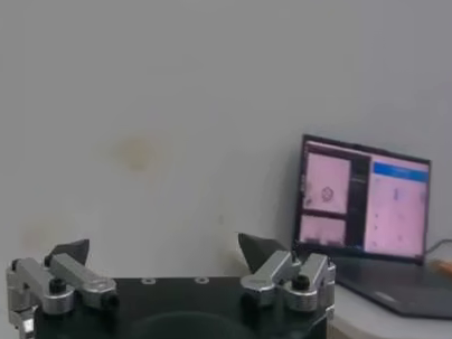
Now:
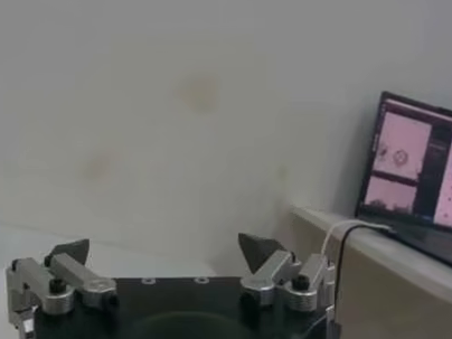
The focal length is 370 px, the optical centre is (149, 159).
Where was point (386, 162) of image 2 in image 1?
[314, 200]
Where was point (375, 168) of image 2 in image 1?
[305, 206]
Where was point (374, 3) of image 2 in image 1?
[285, 55]
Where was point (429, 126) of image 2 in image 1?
[348, 162]
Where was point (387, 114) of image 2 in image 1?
[310, 155]
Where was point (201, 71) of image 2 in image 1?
[131, 130]
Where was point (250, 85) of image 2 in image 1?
[179, 140]
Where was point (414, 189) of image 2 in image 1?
[343, 222]
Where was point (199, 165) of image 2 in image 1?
[138, 222]
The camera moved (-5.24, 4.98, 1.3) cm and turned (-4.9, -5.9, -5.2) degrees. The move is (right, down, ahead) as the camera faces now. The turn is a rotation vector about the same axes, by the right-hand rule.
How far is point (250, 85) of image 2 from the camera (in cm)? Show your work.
Match in image 1: (179, 140)
Lens distortion: small
Corrected for the turn = (179, 140) rotated by (4.9, 5.9, 5.2) degrees = (221, 112)
Parallax in x = 221 − 250 = -29 px
Pixels from centre = 221 − 149 = 72 px
Depth = (focal length × move right − pixels from centre × move ahead) / parallax = (370 × (-5.24) − 72 × 1.3) / (-29) = (-1938.8 − 93.6) / (-29) = -2032.4 / (-29) = 70.1 cm
